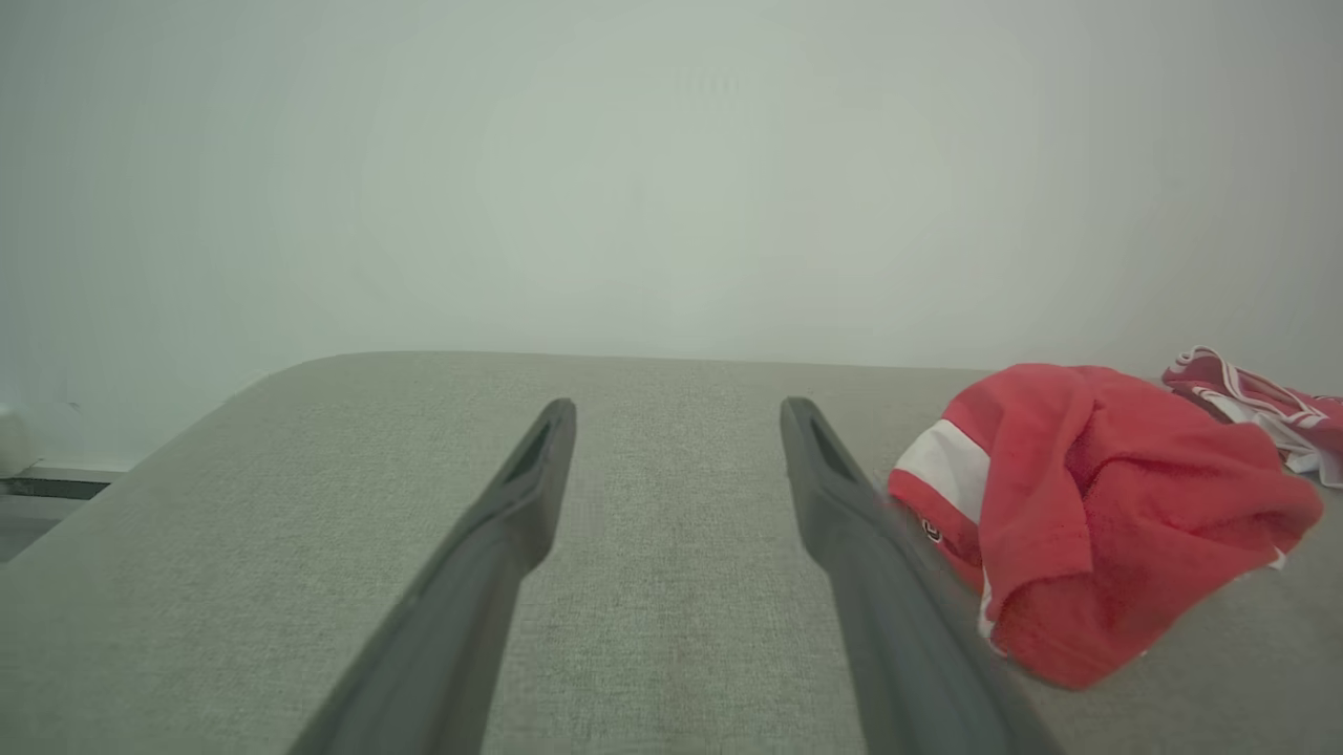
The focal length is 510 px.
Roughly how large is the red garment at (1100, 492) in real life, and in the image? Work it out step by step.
Real span: about 13.1 cm
Edges: (1016, 366), (1181, 612)
Span in the image = sqrt((1181 - 1016)^2 + (612 - 366)^2) = 296 px
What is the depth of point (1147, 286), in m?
0.632
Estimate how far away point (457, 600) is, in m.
0.065
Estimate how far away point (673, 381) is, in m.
0.423
